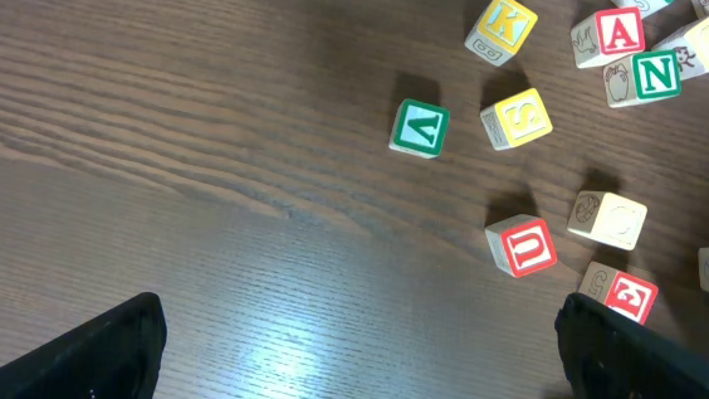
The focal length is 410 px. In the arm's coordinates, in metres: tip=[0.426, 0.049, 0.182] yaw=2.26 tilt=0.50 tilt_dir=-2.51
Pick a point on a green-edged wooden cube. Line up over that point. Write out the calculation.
Green-edged wooden cube: at (423, 120)
Spot straight below the gripper: (346, 234)
Gap right in the picture: about 0.047 m
Gap up in the picture: about 0.076 m
Picture right, in the arm's axes = (cos(yaw), sin(yaw)) = (cos(2.26), sin(2.26)) = (-0.636, 0.772)
Picture up, in the arm's axes = (-sin(yaw), cos(yaw)) = (-0.772, -0.636)
Move = gap right * picture right + gap up * picture up = 0.047 * (-0.636, 0.772) + 0.076 * (-0.772, -0.636) = (-0.089, -0.012) m
Goal = tip + move = (0.426, 0.049) + (-0.089, -0.012) = (0.337, 0.037) m
Length of the move = sqrt((-0.089)^2 + (-0.012)^2) = 0.090 m
Lined up before the move (within 0.02 m)? 0.090 >= 0.02, so no
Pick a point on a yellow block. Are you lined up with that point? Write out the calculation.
Yellow block: at (507, 22)
Spot straight below the gripper: (346, 234)
Gap right in the picture: about 0.101 m
Gap up in the picture: about 0.140 m
Picture right, in the arm's axes = (cos(yaw), sin(yaw)) = (cos(2.26), sin(2.26)) = (-0.636, 0.772)
Picture up, in the arm's axes = (-sin(yaw), cos(yaw)) = (-0.772, -0.636)
Move = gap right * picture right + gap up * picture up = 0.101 * (-0.636, 0.772) + 0.140 * (-0.772, -0.636) = (-0.172, -0.011) m
Goal = tip + move = (0.426, 0.049) + (-0.172, -0.011) = (0.254, 0.038) m
Length of the move = sqrt((-0.172)^2 + (-0.011)^2) = 0.172 m
Lined up (within 0.02 m)? 0.172 >= 0.02, so no
